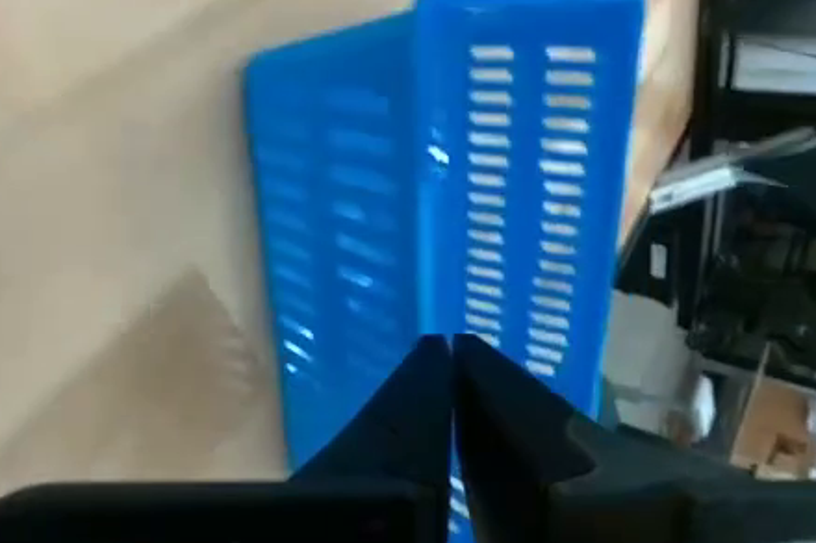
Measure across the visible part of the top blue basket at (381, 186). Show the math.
True span ~ 9.9 cm
Opposite edges: (261, 235), (622, 190)
Apparent span = sqrt((622 - 261)**2 + (235 - 190)**2) = 364 px
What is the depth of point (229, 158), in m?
0.135
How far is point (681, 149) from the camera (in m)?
0.515
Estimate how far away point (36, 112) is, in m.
0.100
